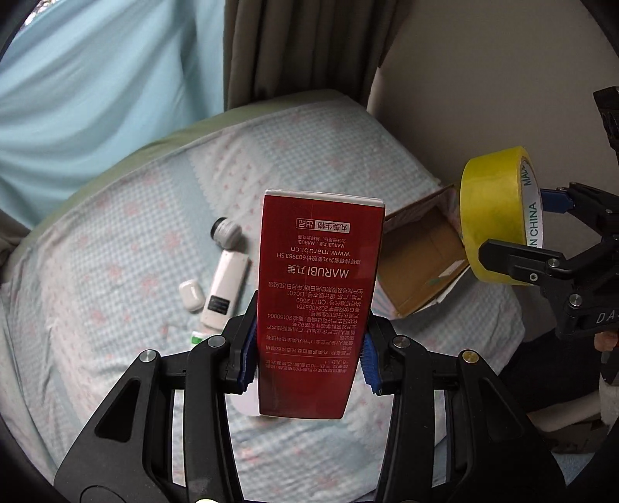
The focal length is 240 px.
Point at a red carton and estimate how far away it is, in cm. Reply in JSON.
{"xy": [319, 242], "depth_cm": 8.1}
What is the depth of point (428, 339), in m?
0.42
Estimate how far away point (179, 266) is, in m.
0.45
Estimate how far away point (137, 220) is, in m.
0.47
